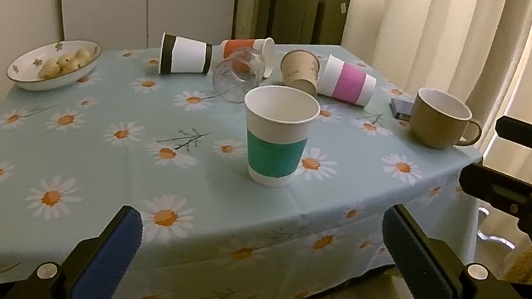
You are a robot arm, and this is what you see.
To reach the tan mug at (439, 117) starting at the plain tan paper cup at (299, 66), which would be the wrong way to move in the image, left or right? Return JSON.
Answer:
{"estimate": "left"}
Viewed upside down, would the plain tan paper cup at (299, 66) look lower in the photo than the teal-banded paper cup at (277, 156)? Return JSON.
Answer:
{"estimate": "yes"}
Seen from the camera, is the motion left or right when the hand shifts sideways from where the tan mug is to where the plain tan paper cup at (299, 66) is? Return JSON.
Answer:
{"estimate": "left"}
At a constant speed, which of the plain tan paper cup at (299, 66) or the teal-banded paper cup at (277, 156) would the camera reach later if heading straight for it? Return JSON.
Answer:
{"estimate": "the plain tan paper cup"}
